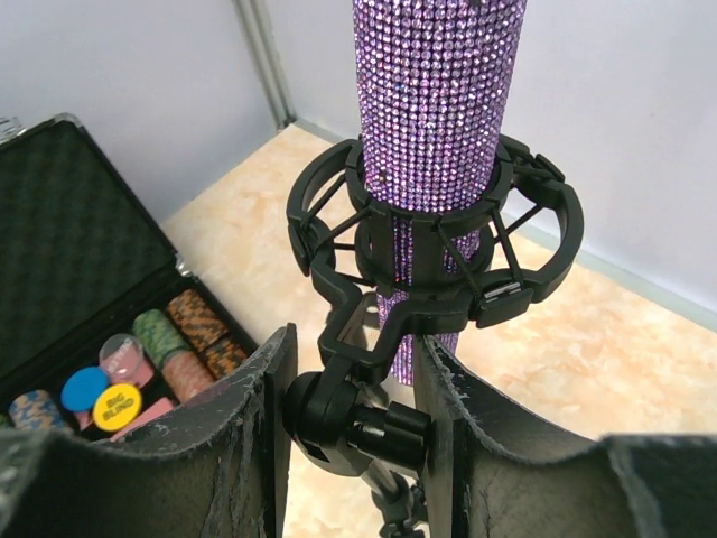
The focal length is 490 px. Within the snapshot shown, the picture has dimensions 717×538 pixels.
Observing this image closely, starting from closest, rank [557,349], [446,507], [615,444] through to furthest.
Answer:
[615,444] → [446,507] → [557,349]

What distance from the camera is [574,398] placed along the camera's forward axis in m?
0.475

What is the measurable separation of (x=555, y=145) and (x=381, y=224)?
17.40 inches

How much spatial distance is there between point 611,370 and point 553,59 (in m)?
0.313

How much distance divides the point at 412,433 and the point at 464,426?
36 millimetres

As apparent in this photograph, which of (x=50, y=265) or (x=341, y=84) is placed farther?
(x=341, y=84)

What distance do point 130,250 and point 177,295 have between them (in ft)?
0.248

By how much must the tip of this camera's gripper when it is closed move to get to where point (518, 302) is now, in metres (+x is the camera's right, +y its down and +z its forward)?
(0.049, -0.011, -0.002)

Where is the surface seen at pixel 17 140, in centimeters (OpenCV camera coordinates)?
(-33.3, -12.5, 47.8)

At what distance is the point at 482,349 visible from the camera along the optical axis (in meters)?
0.521

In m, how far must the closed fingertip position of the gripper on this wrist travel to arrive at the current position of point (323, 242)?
0.032

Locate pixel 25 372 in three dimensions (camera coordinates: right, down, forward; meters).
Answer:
(-0.369, 0.115, 0.540)

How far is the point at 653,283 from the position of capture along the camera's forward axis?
54.4 cm

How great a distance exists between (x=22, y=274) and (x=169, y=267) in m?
0.148

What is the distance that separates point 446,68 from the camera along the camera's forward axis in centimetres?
11.1

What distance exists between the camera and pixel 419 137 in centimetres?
12.5

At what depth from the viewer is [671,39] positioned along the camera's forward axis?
0.374 metres

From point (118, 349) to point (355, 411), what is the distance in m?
0.515

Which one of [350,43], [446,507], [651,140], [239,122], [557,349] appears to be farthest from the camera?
[239,122]

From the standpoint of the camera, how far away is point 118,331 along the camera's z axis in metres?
0.566

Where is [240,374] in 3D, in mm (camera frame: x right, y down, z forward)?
(-25, 23, 105)

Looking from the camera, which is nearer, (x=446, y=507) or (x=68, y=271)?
(x=446, y=507)

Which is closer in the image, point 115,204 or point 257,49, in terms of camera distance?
point 115,204

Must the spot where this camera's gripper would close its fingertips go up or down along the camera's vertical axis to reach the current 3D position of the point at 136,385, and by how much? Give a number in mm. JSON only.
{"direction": "down", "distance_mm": 106}

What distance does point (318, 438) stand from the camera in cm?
11.3

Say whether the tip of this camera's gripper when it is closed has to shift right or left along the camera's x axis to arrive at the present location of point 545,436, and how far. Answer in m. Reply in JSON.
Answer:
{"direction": "right", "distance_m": 0.027}

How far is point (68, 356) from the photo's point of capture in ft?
1.814
